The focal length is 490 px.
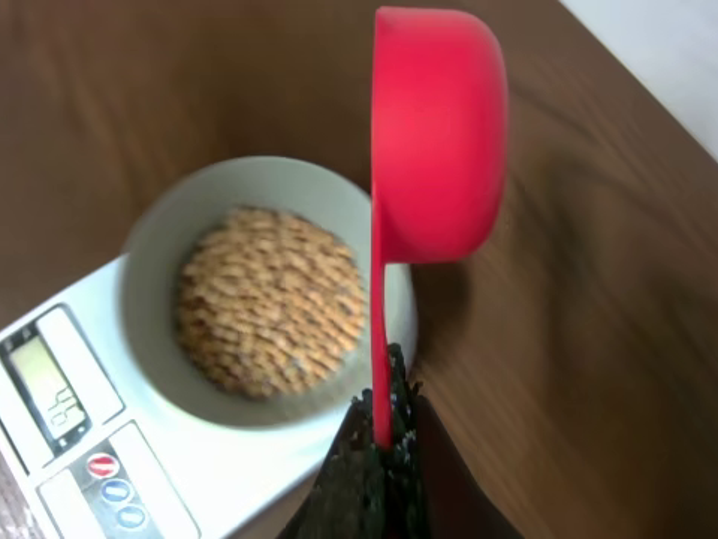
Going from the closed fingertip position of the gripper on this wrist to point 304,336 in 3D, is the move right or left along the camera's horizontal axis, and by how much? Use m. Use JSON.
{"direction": "left", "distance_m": 0.030}

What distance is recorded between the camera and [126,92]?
324 mm

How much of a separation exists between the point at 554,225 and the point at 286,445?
214 mm

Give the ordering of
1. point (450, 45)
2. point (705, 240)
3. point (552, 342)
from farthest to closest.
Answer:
point (705, 240), point (552, 342), point (450, 45)

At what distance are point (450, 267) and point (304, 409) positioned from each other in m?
0.139

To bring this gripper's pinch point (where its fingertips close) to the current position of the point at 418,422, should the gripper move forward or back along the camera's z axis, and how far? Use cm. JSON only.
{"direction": "back", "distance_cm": 1.9}

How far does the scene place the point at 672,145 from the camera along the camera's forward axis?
339 mm

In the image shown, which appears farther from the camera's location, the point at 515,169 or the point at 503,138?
the point at 515,169

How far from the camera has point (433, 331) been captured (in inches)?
11.40

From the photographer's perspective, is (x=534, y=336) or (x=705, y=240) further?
(x=705, y=240)

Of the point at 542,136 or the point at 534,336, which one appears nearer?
the point at 534,336

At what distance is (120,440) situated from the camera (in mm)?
244

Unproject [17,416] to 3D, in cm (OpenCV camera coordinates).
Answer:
(-17.1, 7.4, 24.9)

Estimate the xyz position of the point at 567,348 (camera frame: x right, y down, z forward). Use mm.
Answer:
(128, 48, 292)

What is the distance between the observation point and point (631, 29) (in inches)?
13.27

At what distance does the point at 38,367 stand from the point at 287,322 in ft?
0.438

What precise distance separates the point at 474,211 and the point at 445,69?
0.030 m

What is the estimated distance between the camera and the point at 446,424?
0.275 meters

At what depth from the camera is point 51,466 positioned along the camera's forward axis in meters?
0.243

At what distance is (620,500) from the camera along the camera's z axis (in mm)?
268

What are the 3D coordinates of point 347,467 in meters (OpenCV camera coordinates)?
(-0.002, 0.030, 0.073)

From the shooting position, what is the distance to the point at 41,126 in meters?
0.313

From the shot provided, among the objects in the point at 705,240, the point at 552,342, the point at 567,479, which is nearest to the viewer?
the point at 567,479

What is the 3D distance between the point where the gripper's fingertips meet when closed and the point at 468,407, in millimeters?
198

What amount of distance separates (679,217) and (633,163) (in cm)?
4.8

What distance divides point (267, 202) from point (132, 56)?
6.99 inches

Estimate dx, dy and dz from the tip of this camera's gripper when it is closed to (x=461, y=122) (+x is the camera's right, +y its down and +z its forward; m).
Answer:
(0.018, -0.064, 0.003)
